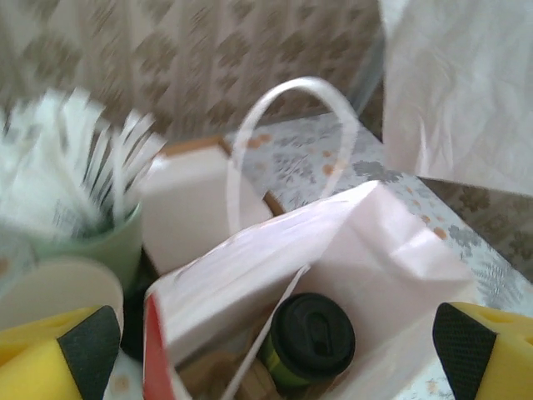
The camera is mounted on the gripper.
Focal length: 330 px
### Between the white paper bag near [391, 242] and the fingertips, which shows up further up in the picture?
the white paper bag near [391, 242]

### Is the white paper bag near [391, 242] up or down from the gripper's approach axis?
down

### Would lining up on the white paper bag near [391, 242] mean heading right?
yes

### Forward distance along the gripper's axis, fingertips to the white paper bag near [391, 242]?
about 172 mm

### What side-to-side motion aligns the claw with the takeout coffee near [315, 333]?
right by 43 mm

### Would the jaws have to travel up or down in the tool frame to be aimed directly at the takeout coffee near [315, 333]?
down

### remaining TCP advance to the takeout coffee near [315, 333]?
about 163 mm

